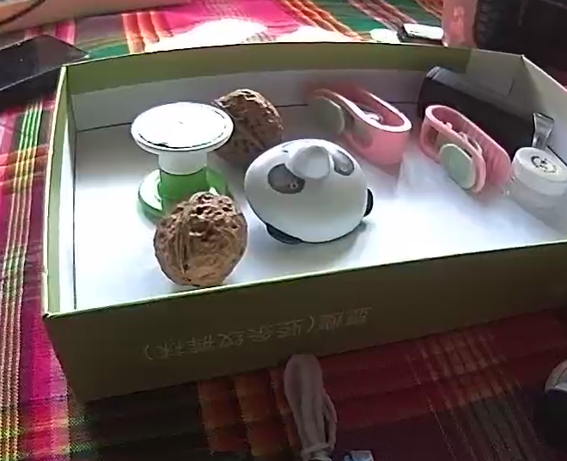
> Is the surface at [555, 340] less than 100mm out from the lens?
Nope
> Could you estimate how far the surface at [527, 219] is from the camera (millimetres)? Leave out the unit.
210
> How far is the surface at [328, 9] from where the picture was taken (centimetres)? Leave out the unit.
41.1
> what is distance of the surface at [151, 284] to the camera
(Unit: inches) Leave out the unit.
6.4
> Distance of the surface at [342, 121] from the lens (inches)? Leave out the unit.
9.1
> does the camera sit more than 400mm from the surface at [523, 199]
Nope
